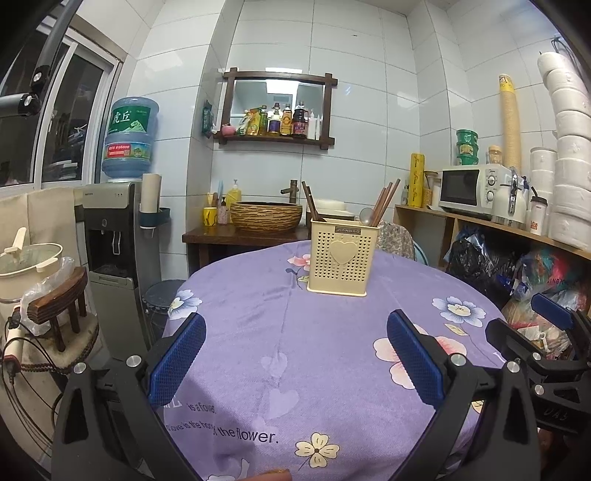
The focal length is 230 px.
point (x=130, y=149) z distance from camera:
721 millimetres
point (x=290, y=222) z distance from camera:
1103 millimetres
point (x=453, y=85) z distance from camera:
960 millimetres
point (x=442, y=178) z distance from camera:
1090 millimetres
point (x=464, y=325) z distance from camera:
339 millimetres
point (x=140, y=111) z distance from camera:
687 millimetres
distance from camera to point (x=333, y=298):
458 millimetres
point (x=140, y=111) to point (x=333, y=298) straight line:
1067 millimetres
